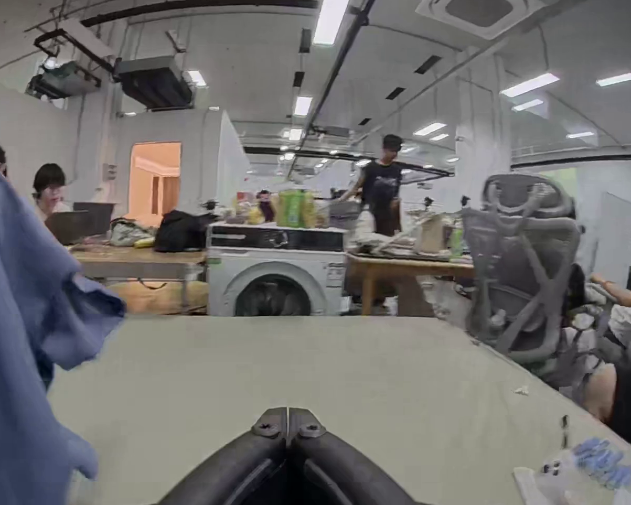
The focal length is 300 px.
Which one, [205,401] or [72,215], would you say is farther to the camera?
[72,215]

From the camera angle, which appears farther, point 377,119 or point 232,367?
point 377,119

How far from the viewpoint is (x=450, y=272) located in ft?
4.356

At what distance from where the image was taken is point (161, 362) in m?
0.560

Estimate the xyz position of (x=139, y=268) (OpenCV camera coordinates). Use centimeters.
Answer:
(-65.5, 4.8, 98.3)

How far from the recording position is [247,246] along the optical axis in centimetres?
120.5

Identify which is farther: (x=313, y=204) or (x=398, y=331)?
(x=313, y=204)

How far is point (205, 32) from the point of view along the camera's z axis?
5.125 meters

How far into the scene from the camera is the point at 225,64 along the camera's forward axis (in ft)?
21.268

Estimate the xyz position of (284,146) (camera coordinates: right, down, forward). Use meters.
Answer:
(-0.832, -2.987, 8.006)

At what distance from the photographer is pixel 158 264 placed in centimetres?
94.4

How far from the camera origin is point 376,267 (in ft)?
4.183

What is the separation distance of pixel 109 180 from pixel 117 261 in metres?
5.723

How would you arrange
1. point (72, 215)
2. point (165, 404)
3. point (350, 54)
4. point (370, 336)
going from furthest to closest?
1. point (350, 54)
2. point (72, 215)
3. point (370, 336)
4. point (165, 404)

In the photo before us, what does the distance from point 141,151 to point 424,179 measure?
7.280m

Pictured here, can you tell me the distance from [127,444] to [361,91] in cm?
939.8

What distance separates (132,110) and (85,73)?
5.703ft

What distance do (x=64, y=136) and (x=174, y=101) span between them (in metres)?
2.384

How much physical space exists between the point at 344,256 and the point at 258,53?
7187 mm

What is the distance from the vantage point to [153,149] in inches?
218.16

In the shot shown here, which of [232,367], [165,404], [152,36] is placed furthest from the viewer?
[152,36]

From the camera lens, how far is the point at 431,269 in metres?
1.306

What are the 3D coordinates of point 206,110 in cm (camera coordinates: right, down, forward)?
(-219.3, -303.5, 556.5)
